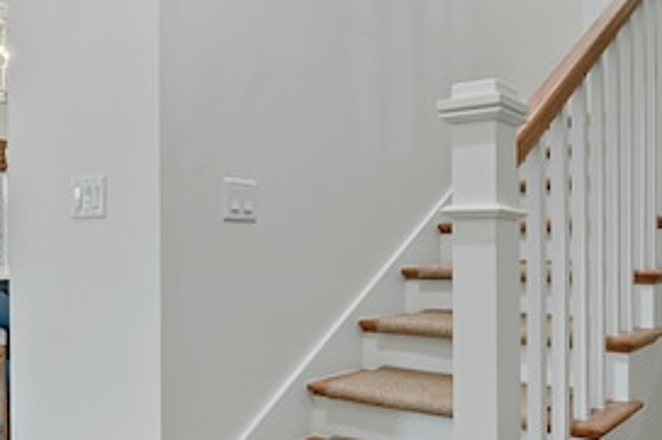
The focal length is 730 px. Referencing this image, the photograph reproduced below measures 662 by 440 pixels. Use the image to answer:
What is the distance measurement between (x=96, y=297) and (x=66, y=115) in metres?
0.54

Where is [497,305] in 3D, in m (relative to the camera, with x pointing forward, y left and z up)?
(1.29, -0.31, -0.16)

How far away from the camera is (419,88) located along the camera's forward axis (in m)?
2.89

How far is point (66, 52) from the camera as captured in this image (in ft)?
7.35

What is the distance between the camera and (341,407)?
2282 millimetres

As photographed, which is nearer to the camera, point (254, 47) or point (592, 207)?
point (592, 207)

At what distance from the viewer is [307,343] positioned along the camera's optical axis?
2.37 metres

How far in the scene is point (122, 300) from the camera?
203cm

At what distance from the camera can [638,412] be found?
192 centimetres

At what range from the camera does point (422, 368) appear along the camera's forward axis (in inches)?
95.2

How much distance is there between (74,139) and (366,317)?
1.09 m

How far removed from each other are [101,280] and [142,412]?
39 cm

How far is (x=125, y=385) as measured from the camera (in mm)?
2021

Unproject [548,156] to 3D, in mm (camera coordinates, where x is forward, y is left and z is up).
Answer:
(1699, -525, 150)

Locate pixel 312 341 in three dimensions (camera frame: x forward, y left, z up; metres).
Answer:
(2.38, 0.05, -0.40)

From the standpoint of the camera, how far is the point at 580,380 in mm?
1703

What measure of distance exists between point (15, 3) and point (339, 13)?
39.5 inches

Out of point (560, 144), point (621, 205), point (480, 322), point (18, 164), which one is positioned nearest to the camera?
point (480, 322)

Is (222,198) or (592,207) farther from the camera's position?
(222,198)

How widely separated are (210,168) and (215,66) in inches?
11.1

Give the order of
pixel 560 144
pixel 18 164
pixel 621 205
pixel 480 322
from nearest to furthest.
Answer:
pixel 480 322 → pixel 560 144 → pixel 621 205 → pixel 18 164

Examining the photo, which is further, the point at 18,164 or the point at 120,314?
the point at 18,164

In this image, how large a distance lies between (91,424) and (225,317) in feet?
1.62
